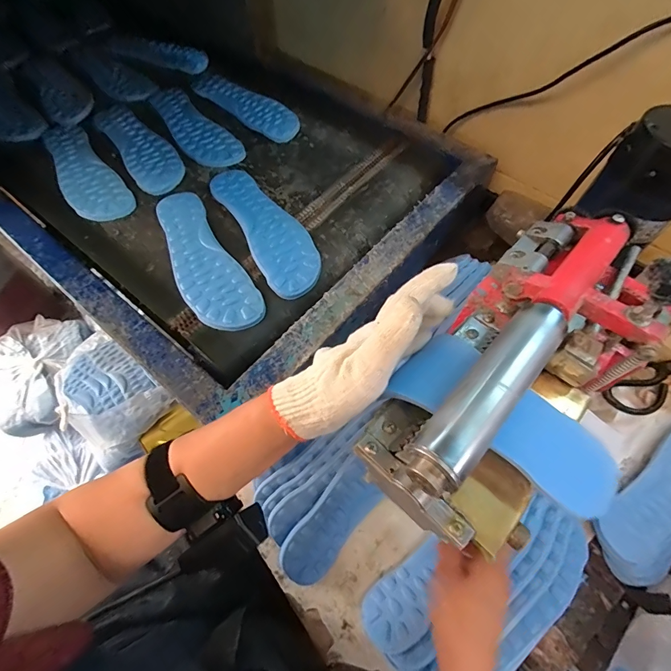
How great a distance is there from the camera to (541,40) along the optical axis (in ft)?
1.591

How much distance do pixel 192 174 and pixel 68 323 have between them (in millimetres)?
689

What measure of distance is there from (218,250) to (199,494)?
0.324 m

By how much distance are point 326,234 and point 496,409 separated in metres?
0.359

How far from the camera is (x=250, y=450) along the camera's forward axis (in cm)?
28.0

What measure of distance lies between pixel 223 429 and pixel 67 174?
540mm

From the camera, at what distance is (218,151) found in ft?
1.998

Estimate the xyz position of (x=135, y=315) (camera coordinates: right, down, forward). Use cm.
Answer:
(-24.1, -2.4, 45.0)

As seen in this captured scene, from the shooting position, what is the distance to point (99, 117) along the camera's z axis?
25.23 inches

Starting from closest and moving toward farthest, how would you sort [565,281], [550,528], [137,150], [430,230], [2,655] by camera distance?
[2,655] → [565,281] → [550,528] → [430,230] → [137,150]

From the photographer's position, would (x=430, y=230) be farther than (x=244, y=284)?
Yes

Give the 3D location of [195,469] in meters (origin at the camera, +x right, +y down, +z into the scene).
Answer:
(-0.105, 0.100, 0.280)

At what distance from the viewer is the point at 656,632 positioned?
1.272 feet

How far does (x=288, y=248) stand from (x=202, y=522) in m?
0.339

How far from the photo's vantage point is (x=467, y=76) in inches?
22.46

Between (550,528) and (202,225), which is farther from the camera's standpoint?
(202,225)

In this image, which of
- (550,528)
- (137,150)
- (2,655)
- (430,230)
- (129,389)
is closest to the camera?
(2,655)

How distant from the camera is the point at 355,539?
439mm

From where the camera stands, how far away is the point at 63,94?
2.320ft

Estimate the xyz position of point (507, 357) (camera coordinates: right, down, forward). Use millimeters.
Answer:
(125, 16, 269)

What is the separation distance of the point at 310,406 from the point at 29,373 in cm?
99.9

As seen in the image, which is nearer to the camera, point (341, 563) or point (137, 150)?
point (341, 563)

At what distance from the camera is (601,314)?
297mm
